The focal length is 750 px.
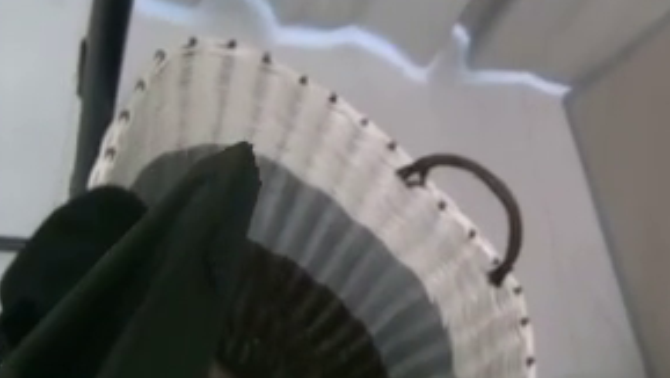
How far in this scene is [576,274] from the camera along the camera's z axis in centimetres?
130.5

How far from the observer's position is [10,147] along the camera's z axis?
1078 millimetres

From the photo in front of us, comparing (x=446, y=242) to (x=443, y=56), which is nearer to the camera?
(x=446, y=242)

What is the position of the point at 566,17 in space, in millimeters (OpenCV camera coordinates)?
(409, -303, 1267)

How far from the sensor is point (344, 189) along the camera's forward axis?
82.2cm

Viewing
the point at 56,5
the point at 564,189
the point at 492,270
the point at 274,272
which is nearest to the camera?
the point at 492,270

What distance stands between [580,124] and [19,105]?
0.990m

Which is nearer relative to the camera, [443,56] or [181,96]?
[181,96]

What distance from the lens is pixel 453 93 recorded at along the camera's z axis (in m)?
1.371

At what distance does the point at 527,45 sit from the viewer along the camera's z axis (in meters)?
1.340

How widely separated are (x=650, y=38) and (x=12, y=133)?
1.068 m

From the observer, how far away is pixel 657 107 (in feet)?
4.284

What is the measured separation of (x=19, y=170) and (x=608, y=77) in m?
1.028

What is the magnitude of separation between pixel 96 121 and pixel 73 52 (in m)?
0.566

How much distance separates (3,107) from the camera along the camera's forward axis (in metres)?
1.096

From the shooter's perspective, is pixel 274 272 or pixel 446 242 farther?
pixel 274 272

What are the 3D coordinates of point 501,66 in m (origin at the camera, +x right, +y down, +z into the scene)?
(0.318, -0.233, 1.386)

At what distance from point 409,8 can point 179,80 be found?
0.573 meters

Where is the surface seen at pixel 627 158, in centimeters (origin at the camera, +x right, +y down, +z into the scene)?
(55.7, -5.8, 135.5)

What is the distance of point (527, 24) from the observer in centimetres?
128.2

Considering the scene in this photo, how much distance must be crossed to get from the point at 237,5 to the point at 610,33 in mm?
666

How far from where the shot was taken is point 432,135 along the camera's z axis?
4.323ft

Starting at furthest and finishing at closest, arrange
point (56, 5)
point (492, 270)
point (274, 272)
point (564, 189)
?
point (564, 189)
point (56, 5)
point (274, 272)
point (492, 270)
